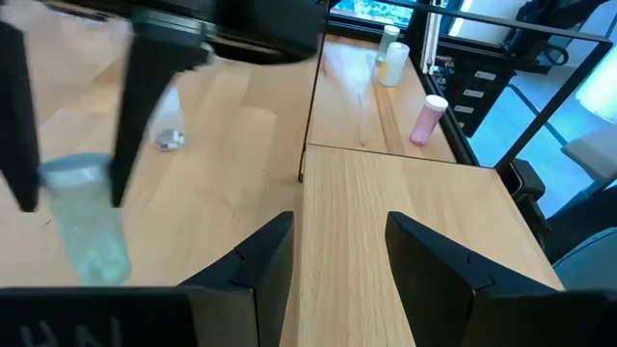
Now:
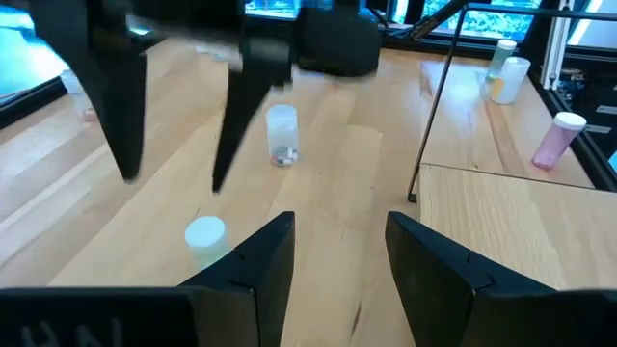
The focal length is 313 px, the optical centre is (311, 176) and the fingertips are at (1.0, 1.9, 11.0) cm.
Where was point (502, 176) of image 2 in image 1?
[381, 154]
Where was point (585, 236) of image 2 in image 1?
[441, 206]
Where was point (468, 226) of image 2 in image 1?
[347, 203]
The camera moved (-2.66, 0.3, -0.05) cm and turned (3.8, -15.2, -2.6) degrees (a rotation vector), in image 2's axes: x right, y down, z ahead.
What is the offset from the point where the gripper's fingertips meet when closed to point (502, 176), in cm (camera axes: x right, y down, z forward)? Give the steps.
Match in image 1: (381, 154)
Lens distortion: small, but the shift is too small to rely on once the turn is undone
Depth by eye ~ 28.1 cm
Right of the camera ~ 17.3 cm
Down from the camera ~ 0.0 cm
Offset = (right, down, depth) - fingertips = (17.3, 0.0, 28.1) - (1.0, 1.9, 11.0) = (16.3, -1.9, 17.1) cm
Between the fingers? no
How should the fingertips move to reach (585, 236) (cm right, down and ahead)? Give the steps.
Match in image 1: (441, 206)
Lens distortion: small, but the shift is too small to rely on once the turn is undone
Depth by eye ~ 23.2 cm
Right of the camera ~ 20.6 cm
Down from the camera ~ 4.5 cm
Offset = (right, down, depth) - fingertips = (20.6, 4.5, 23.2) - (1.0, 1.9, 11.0) = (19.6, 2.6, 12.2) cm
Between the fingers? no
